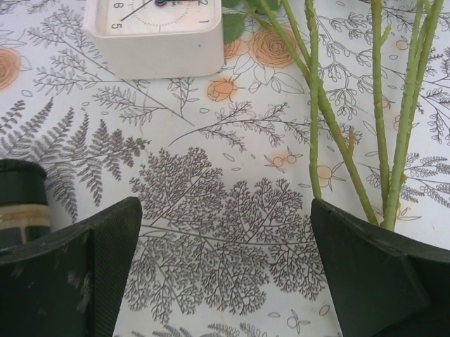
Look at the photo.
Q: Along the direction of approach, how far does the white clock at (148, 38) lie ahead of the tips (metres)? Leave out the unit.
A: 0.090
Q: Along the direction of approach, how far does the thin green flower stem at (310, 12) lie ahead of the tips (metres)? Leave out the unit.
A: 0.151
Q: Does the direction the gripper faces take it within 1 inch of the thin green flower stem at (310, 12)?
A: no
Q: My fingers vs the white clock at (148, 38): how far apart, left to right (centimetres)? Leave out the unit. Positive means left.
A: 4.9
